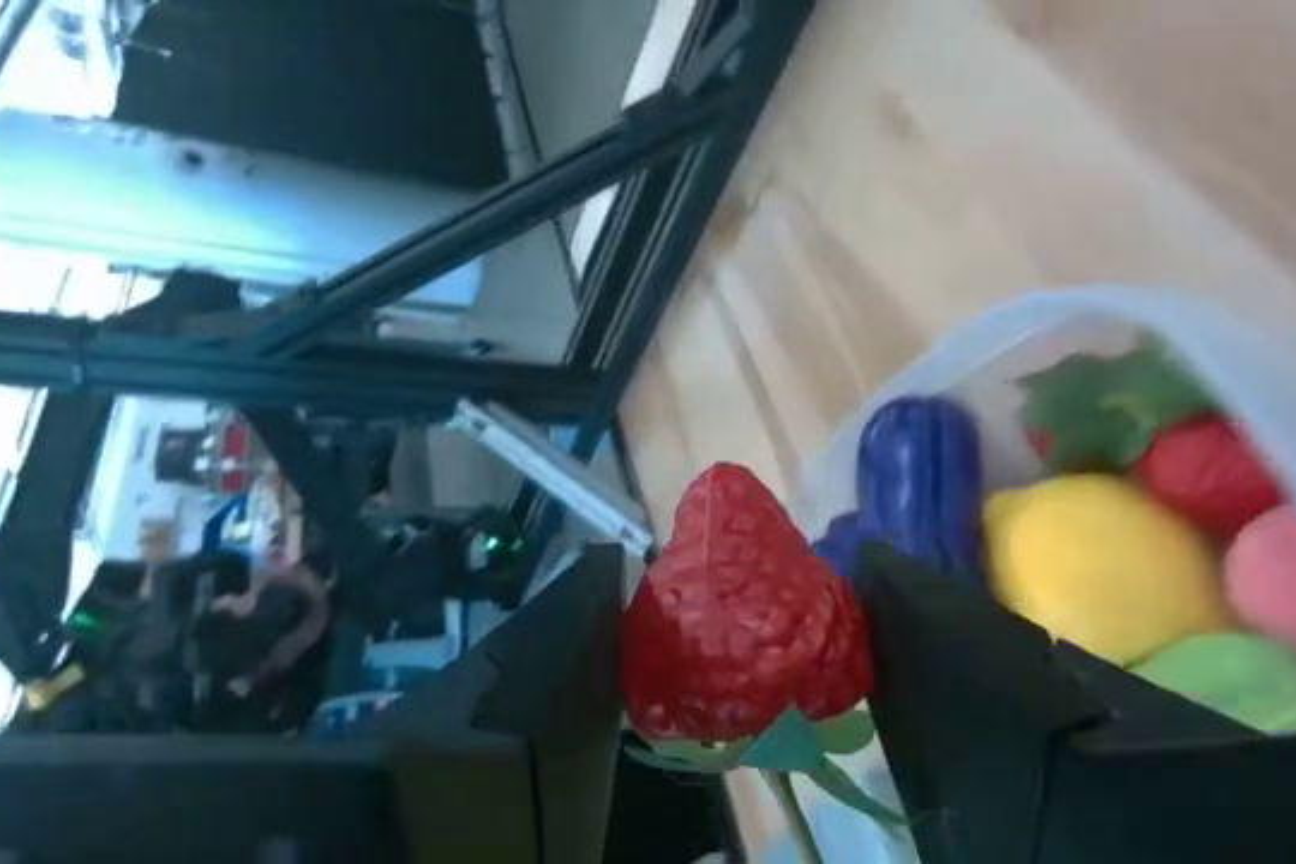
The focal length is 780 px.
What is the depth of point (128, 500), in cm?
481.7
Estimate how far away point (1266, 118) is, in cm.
18.6
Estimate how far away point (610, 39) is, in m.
2.751
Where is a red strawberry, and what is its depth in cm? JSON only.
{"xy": [745, 646], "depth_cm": 9.1}
